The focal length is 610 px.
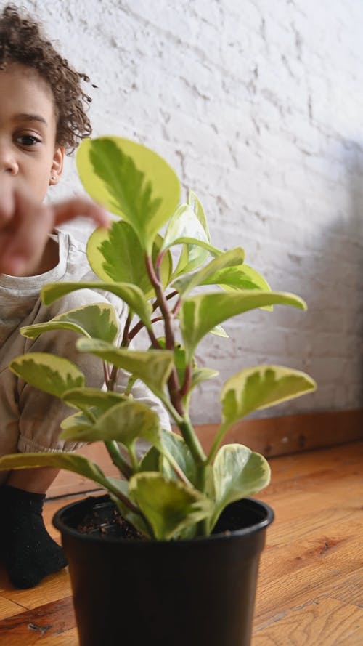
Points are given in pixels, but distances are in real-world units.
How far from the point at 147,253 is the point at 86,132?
829 mm

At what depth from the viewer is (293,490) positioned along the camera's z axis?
1.39 meters

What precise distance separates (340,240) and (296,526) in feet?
4.40

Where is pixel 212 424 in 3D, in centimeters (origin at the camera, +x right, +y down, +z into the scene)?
(8, 27, 162)

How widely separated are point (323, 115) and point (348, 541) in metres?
1.58

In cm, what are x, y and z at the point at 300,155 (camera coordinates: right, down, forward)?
(40, -56, 202)

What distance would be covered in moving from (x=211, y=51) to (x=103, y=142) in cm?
135

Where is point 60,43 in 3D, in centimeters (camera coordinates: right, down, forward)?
(-25, -57, 125)

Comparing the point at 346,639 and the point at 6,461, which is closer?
the point at 6,461

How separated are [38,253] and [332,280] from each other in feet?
5.66

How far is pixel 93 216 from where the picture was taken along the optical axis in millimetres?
514

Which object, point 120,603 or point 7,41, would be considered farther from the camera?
point 7,41

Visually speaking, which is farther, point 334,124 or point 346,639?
point 334,124

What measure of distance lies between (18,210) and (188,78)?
1.21 meters

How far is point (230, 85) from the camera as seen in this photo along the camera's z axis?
1741mm

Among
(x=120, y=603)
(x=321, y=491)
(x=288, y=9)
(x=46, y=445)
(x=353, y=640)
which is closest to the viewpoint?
(x=120, y=603)

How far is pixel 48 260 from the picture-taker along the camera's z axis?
3.41 feet

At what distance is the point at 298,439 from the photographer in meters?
1.93

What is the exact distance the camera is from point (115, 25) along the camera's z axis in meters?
1.39

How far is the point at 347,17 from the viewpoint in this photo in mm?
2256

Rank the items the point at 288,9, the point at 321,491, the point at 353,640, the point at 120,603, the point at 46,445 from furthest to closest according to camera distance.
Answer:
1. the point at 288,9
2. the point at 321,491
3. the point at 46,445
4. the point at 353,640
5. the point at 120,603

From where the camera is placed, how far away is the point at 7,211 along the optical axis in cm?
52

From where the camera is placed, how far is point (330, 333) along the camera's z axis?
213 cm
